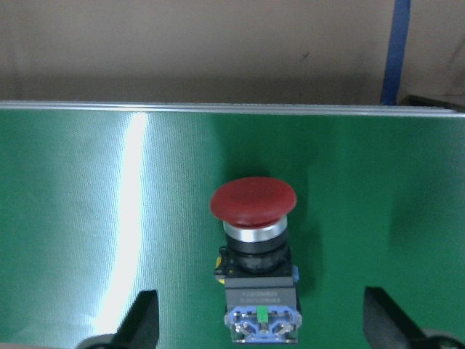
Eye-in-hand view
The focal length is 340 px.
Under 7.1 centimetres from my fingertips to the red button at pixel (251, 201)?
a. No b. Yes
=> b
